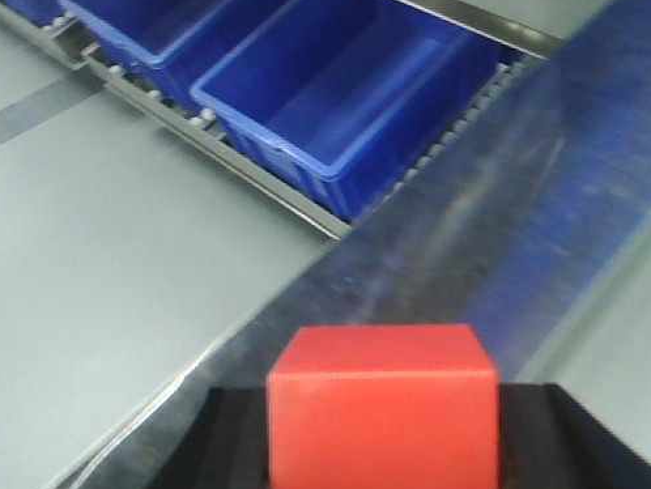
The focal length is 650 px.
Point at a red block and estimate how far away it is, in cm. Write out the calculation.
Pixel: (384, 437)
Opposite edges: (271, 457), (497, 457)
Apparent size = 497 - 271 = 226 px
Actual size: about 3.4 cm
Distance from the camera = focal length * actual size / apparent size = 650 * 3.4 / 226 = 9.8 cm
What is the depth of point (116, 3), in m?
1.339
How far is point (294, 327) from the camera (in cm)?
32.3
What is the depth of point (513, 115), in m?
0.423
